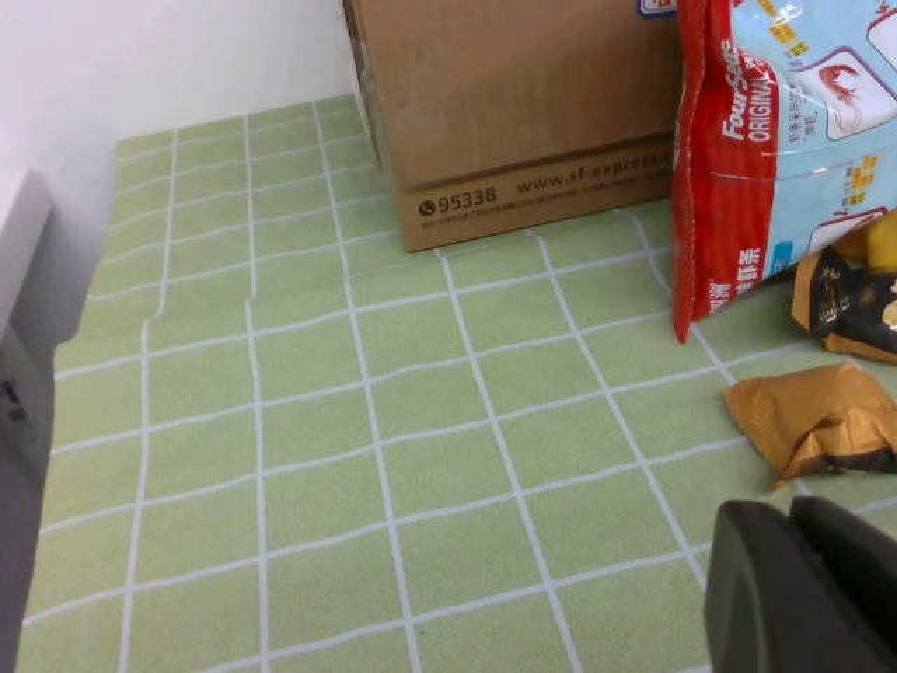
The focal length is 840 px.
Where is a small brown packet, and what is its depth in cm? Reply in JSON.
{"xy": [820, 421], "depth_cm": 28.6}
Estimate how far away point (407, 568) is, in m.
0.297
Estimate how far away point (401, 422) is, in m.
0.350
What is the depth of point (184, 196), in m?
0.521
